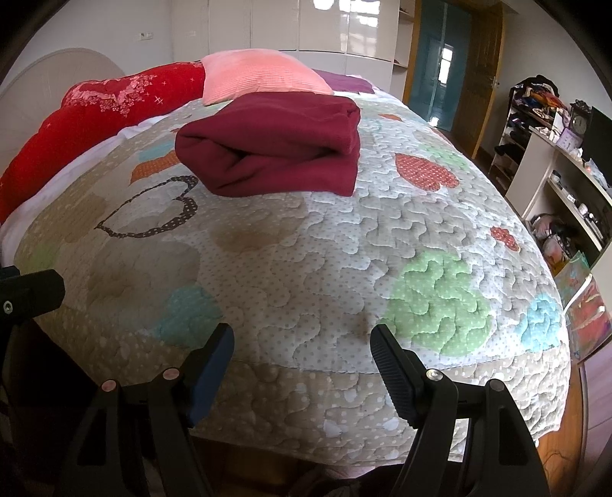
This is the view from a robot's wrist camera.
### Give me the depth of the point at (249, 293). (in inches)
5.6 inches

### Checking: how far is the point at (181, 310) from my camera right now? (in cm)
13.3 centimetres

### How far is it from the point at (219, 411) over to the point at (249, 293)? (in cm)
7.3 centimetres

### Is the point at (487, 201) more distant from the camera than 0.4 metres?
no

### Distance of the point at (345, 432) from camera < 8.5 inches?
yes

